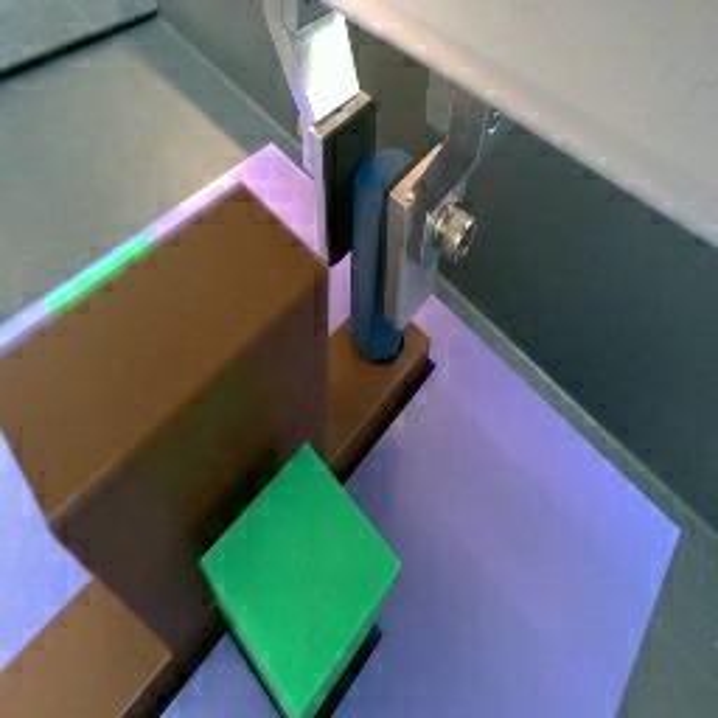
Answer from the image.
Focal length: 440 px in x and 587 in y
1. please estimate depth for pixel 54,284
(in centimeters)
I'd estimate 25.1 centimeters.
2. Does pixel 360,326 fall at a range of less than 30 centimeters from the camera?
yep
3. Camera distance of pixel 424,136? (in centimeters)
Roughly 26.0 centimeters.
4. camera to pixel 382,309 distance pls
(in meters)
The depth is 0.157 meters.
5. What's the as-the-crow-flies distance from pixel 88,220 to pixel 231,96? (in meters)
It comes to 0.135 meters.
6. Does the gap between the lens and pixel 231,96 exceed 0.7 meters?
nope
